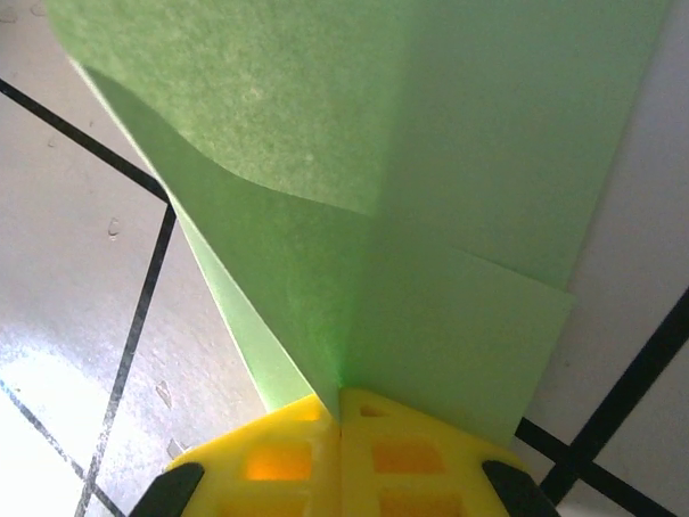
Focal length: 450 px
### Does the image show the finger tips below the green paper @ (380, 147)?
Yes.

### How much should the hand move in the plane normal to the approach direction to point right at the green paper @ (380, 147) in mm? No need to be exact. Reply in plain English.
Needs 7 mm right and 52 mm up to point at the green paper @ (380, 147).

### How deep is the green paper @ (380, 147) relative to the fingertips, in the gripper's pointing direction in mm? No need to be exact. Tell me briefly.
14 mm or so.

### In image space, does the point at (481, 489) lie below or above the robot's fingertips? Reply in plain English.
In the photo, the point at (481, 489) is below the robot's fingertips.

